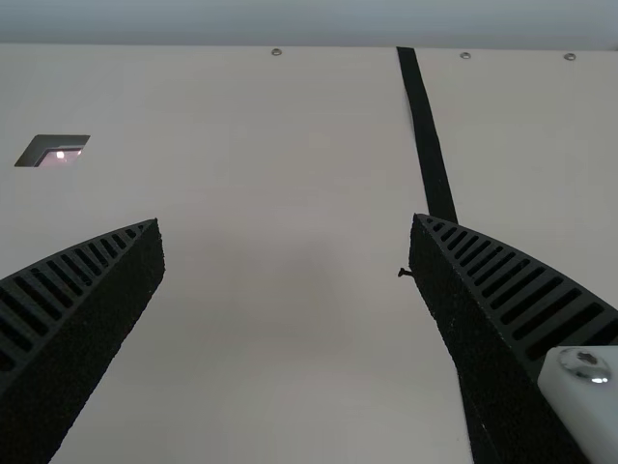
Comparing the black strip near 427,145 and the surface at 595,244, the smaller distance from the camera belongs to the surface at 595,244.
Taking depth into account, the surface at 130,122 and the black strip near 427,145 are 13.2in apart.
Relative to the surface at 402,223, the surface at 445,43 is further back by 8.9in.
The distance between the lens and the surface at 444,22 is 21.6in.
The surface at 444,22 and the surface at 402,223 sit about 14.9in from each other.
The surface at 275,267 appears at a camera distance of 12.5in.
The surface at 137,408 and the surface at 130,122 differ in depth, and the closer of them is the surface at 137,408.
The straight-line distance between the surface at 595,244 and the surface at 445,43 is 15.1in.
